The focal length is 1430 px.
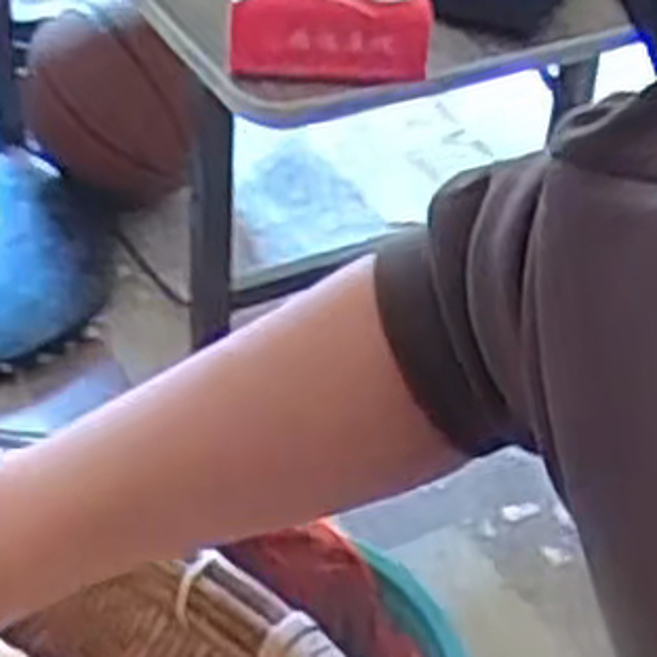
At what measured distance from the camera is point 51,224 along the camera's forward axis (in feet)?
4.633

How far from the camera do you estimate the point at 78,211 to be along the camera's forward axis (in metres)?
1.418

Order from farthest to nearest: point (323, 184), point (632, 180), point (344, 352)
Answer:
point (323, 184)
point (344, 352)
point (632, 180)

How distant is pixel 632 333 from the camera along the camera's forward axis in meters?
0.361

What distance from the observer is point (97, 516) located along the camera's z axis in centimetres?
48.7

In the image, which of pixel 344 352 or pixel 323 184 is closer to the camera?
pixel 344 352

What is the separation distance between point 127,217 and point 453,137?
391mm

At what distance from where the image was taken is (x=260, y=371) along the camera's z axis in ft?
1.638

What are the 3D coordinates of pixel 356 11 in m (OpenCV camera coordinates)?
(0.016, -0.175, 0.817)

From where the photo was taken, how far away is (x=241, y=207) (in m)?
1.517

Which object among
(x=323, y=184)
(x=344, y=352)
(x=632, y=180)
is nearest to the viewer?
(x=632, y=180)

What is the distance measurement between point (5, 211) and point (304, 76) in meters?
0.646

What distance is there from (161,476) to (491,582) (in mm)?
751

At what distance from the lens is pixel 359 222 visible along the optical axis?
1.572 metres

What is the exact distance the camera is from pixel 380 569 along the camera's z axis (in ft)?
2.672

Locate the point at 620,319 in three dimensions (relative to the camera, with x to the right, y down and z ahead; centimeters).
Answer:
(7.4, -0.2, 36.5)

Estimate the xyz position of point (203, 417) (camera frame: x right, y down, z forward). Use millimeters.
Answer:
(-43, 31, 496)

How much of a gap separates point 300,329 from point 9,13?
3.439 ft

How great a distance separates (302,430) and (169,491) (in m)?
0.051

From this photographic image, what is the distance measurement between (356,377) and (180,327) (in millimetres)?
850

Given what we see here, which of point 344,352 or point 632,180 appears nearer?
point 632,180

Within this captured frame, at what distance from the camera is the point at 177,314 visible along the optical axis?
1.344 metres
